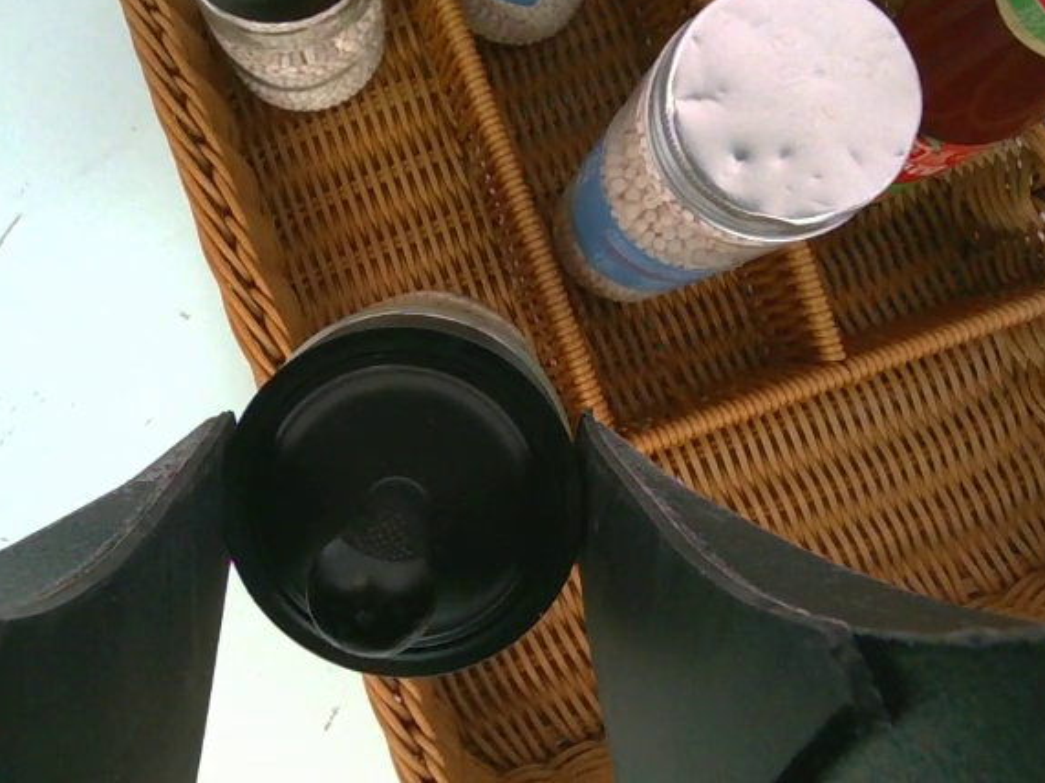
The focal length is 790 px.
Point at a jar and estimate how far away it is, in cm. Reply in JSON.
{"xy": [749, 150], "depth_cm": 17.1}
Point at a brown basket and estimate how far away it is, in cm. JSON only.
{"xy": [901, 388], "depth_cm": 31.8}
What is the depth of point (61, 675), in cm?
6.7
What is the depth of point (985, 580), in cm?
31.0
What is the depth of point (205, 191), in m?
0.27
